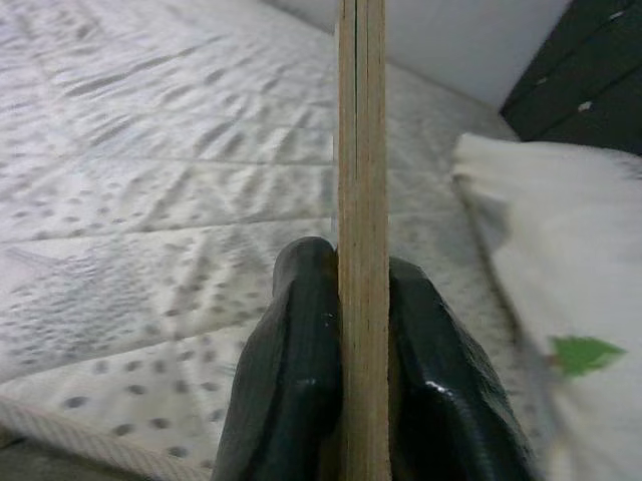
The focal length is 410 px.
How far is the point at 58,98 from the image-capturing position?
415mm

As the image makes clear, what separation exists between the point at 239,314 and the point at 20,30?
48.5 centimetres

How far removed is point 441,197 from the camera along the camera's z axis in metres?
0.61

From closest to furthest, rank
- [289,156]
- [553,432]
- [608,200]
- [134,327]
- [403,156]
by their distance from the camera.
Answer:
[134,327], [553,432], [608,200], [289,156], [403,156]

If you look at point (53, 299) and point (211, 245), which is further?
point (211, 245)

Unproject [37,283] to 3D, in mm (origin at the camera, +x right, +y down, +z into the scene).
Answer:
(-175, 28, 250)

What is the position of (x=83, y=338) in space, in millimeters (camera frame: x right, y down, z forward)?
(-137, 58, 234)

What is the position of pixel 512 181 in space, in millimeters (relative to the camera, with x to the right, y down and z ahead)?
(244, -72, 525)

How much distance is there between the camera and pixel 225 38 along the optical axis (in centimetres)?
79.8

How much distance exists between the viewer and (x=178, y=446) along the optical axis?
0.688 feet

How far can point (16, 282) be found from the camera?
0.24 meters

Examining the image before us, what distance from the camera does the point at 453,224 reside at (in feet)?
1.82

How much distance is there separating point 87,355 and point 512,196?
0.47 metres

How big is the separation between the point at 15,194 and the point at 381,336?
33.2 centimetres

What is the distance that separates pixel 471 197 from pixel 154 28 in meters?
0.59

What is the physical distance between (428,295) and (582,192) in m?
0.46

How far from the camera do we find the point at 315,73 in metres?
0.86

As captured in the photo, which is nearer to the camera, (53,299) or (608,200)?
(53,299)

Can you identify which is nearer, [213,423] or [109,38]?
[213,423]

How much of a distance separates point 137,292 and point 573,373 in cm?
31.6

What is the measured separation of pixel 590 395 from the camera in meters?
0.28

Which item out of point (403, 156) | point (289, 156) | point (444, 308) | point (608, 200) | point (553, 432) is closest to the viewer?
point (444, 308)

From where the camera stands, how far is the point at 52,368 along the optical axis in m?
0.21
